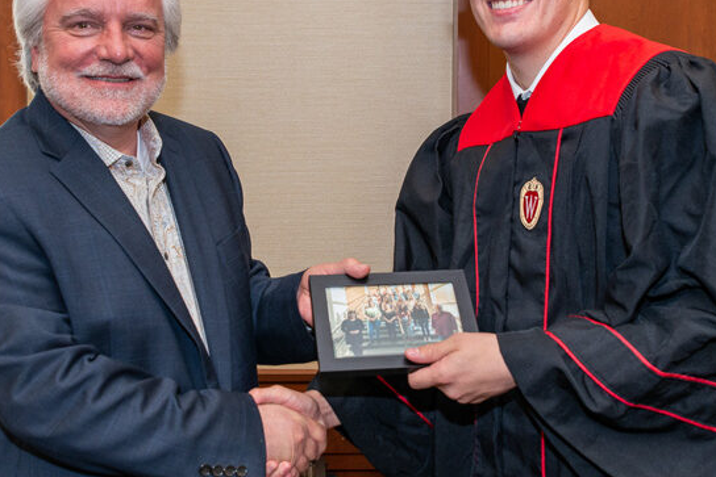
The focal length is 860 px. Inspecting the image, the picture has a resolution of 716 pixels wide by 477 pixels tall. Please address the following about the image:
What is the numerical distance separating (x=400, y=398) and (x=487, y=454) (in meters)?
0.29

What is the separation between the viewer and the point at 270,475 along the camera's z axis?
163 cm

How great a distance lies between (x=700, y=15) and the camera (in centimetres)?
257

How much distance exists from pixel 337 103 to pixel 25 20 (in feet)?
3.87

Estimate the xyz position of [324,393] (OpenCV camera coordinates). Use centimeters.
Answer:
(-8, 37, 204)

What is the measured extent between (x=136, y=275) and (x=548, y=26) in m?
0.96

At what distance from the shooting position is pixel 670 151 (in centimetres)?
158

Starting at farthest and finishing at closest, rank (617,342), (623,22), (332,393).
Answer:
1. (623,22)
2. (332,393)
3. (617,342)

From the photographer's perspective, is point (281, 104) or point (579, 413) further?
point (281, 104)

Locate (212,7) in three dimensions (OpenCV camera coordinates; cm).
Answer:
(-46, -74, 271)

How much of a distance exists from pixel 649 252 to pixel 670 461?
38 cm

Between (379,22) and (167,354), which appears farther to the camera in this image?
(379,22)

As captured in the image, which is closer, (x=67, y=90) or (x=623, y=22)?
(x=67, y=90)

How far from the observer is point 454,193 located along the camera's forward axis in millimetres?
1930

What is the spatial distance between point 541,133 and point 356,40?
1164 millimetres

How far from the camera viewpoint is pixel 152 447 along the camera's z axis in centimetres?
153

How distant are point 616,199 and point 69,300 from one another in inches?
41.1

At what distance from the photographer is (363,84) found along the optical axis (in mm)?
2759

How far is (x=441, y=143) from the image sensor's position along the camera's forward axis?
2074mm

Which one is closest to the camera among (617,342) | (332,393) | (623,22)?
(617,342)

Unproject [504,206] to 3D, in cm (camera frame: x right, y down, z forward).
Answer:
(30, -7, 176)

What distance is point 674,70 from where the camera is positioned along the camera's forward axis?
162cm

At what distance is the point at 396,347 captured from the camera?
164 cm
